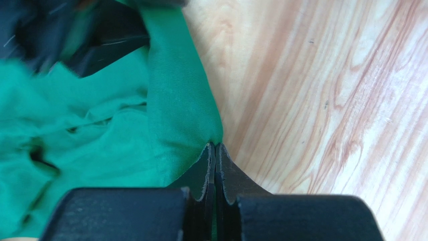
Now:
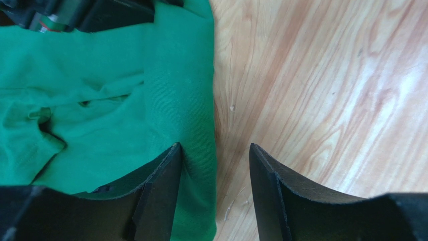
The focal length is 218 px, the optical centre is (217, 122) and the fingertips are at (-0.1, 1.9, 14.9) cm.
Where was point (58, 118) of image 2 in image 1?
[48, 146]
